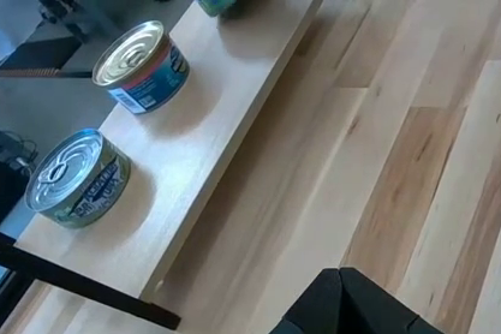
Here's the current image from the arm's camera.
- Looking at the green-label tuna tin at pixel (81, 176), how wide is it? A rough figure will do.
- Roughly 8 centimetres.
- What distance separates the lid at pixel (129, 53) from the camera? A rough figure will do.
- Roughly 37 centimetres.
